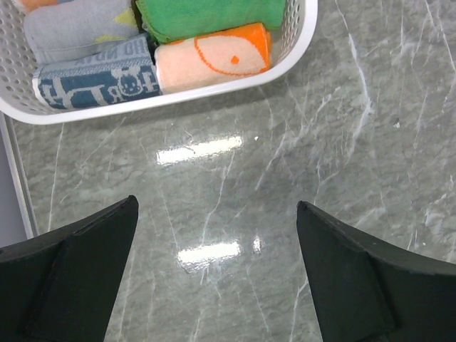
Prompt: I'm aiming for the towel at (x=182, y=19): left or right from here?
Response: left

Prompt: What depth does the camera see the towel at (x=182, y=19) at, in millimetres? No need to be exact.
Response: 294 millimetres

